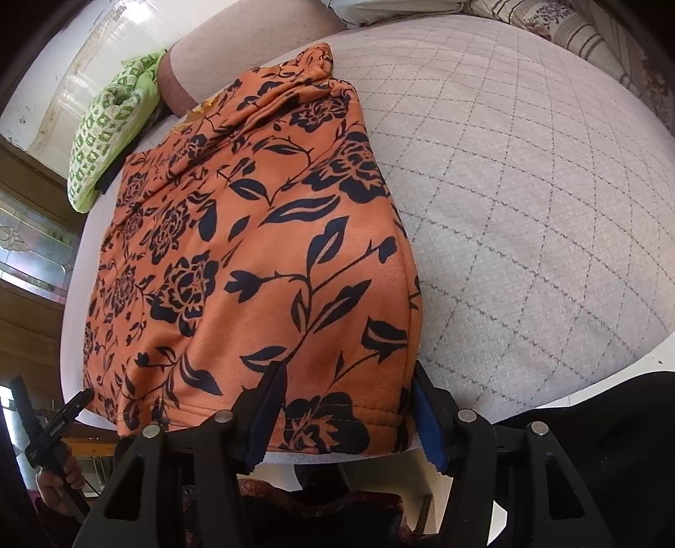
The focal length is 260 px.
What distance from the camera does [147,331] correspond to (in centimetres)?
15.2

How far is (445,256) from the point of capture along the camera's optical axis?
12.8cm

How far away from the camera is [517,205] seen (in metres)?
0.119

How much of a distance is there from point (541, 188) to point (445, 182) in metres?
0.065

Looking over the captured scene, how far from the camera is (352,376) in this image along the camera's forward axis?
0.120m

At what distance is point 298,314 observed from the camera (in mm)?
138

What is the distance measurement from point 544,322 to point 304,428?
0.440 ft

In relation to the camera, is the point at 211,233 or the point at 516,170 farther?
the point at 211,233

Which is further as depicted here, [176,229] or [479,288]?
[176,229]

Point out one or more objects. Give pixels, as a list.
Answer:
- striped cushion (591,38)

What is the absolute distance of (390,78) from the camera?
0.204m

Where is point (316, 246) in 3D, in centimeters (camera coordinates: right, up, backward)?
(-1.3, 2.6, -14.0)

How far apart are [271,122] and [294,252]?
0.188 m

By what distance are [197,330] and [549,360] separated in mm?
205

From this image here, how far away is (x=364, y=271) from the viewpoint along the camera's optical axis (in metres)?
0.130

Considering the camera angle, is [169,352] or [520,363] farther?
[169,352]

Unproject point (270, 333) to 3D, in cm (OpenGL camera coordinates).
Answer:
(-3.8, -2.2, -14.0)

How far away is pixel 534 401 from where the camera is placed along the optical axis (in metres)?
0.094
